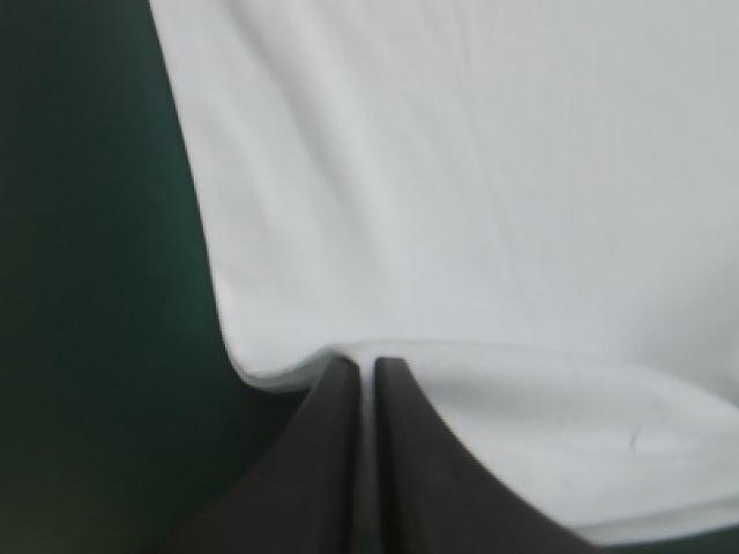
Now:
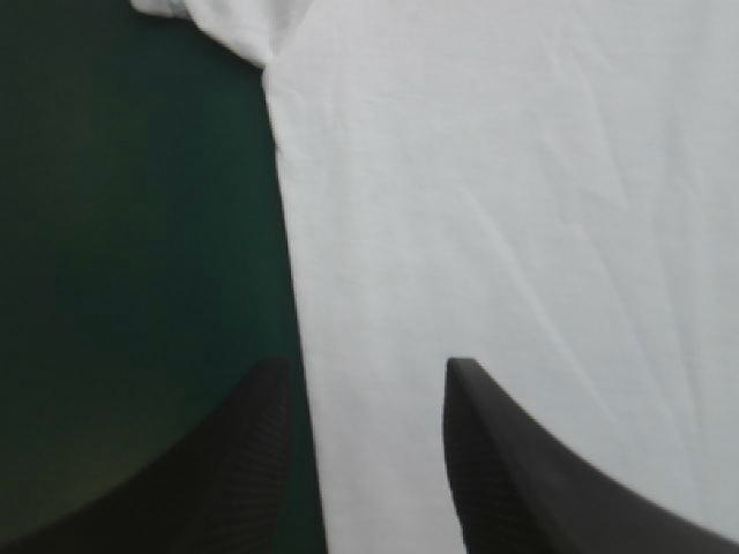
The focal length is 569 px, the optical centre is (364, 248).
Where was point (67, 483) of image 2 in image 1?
out of view
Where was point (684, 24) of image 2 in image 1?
out of view
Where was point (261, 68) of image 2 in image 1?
out of view
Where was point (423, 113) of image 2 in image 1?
out of view
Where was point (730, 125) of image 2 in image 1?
out of view
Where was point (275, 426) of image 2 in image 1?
on the gripper
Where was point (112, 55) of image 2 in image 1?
out of view
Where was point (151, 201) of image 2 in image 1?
out of view
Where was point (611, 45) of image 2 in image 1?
out of view
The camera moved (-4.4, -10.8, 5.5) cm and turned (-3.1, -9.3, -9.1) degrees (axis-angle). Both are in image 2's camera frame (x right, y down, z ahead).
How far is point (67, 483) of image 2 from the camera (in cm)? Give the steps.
Same point in image 1: out of view, so can't triangulate
Depth ≈ 20.0 cm
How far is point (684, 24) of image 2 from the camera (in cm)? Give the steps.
Same point in image 1: out of view, so can't triangulate
Depth ≈ 24.5 cm
